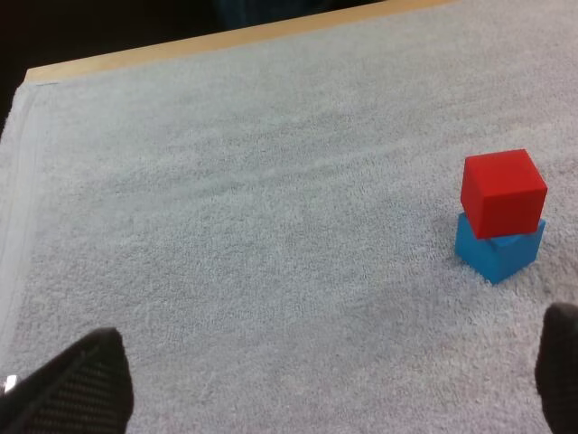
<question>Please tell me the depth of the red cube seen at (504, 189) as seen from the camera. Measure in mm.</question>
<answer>About 328 mm</answer>
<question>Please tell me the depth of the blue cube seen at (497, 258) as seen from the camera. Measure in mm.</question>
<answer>About 349 mm</answer>
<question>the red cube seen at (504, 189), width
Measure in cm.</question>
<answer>About 5.5 cm</answer>
